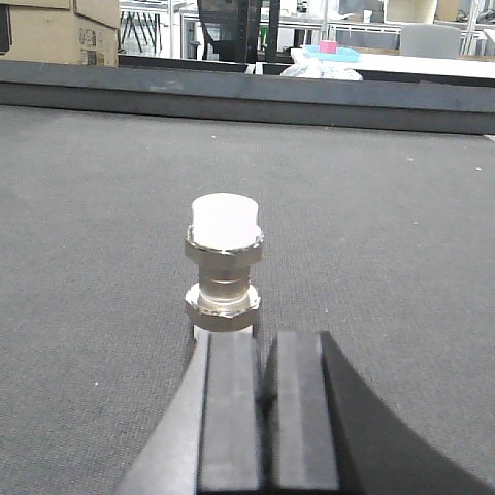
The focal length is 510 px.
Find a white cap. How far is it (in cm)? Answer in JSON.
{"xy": [224, 216], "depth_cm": 29.0}
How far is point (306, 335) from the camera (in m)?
0.10
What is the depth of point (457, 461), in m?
0.27
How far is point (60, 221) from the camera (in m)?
0.51
